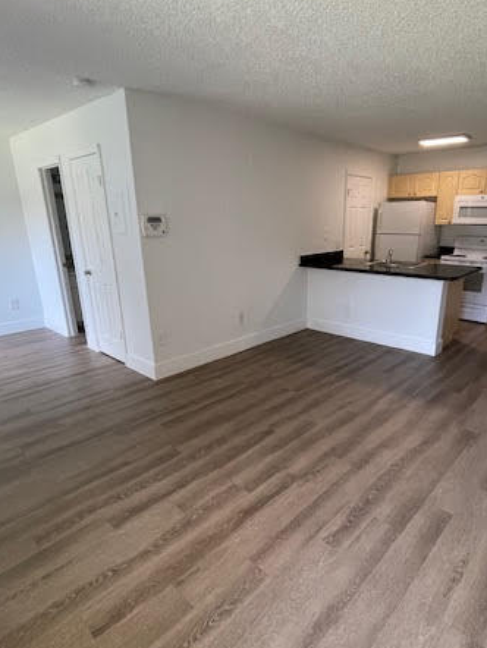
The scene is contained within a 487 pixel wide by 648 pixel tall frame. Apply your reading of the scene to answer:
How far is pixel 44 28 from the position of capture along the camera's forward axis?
7.65 feet

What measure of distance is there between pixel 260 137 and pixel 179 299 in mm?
2073

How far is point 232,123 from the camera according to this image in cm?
407

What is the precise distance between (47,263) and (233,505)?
178 inches

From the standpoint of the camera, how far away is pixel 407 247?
230 inches

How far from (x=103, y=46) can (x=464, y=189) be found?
514 cm

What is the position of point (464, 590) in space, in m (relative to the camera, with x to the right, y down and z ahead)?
(0.94, 1.14, 1.49)

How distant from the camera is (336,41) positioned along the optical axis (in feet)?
7.77

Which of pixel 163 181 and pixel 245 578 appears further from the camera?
pixel 163 181

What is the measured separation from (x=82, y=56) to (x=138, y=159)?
0.84 m

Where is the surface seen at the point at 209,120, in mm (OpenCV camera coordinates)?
(-313, -1971, 3870)

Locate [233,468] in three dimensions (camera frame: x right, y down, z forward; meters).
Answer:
(-0.05, 0.93, 2.40)

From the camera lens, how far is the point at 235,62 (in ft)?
8.96

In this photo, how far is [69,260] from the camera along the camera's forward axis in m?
5.31

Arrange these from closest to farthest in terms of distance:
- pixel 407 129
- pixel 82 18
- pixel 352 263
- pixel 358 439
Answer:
1. pixel 82 18
2. pixel 358 439
3. pixel 407 129
4. pixel 352 263

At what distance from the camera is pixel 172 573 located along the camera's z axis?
1700 millimetres

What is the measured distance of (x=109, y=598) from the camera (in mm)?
1610

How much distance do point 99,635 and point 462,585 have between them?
150cm

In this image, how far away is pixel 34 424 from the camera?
313cm

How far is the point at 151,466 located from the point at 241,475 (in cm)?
60

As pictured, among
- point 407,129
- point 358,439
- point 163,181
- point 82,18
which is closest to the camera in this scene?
point 82,18

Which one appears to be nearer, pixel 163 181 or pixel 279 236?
pixel 163 181

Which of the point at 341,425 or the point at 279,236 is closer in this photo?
the point at 341,425
